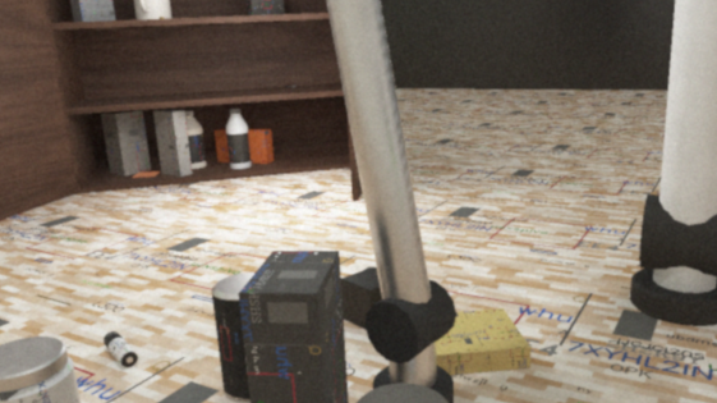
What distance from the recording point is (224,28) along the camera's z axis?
187.9cm

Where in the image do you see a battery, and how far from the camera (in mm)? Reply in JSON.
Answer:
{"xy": [120, 349], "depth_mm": 748}

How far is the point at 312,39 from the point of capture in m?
1.945

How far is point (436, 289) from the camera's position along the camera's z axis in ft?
1.989

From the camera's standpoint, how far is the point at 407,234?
0.571 meters

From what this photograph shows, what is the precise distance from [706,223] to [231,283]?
22.24 inches

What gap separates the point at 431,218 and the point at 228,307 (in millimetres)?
706

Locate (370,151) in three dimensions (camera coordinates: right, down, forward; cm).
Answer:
(1.0, -4.4, 56.1)

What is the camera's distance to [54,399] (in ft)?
1.791

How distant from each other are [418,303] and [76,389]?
1.057 ft

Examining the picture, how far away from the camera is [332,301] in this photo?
0.535m

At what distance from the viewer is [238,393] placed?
65.7 cm

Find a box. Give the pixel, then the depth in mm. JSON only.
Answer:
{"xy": [297, 369], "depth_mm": 494}

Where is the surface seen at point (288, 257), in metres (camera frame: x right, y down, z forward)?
(-0.062, 0.050, 0.555)

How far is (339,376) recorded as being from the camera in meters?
0.561
